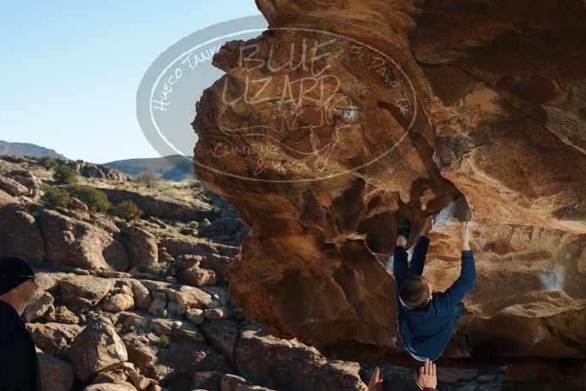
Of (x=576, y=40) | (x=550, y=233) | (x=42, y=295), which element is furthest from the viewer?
(x=42, y=295)

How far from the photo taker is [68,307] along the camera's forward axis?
2177cm

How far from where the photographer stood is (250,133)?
28.3ft

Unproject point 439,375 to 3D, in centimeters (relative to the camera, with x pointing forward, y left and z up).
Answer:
(2181, -455, -560)

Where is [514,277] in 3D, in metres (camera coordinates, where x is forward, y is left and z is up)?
(8.51, -2.68, -1.00)

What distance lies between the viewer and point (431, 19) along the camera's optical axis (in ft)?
18.9

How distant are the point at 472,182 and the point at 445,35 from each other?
1520 mm

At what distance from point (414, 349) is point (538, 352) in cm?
598

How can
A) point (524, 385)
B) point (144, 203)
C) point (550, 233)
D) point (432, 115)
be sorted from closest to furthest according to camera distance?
point (432, 115), point (550, 233), point (524, 385), point (144, 203)

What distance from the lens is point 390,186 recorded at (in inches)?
333

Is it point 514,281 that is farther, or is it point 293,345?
point 293,345

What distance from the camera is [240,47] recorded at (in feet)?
23.6

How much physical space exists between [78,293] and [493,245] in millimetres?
16795

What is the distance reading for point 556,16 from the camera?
522 cm

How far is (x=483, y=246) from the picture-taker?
801 centimetres

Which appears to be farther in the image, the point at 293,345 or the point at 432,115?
the point at 293,345

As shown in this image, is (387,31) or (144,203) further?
(144,203)

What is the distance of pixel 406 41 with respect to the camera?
20.1 ft

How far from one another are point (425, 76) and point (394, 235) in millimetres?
3463

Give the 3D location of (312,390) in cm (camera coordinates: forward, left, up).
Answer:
(2047, -57, -571)

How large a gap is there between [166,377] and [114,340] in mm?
1910

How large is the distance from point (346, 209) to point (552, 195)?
3595 millimetres

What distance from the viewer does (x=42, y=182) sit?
32.3 m
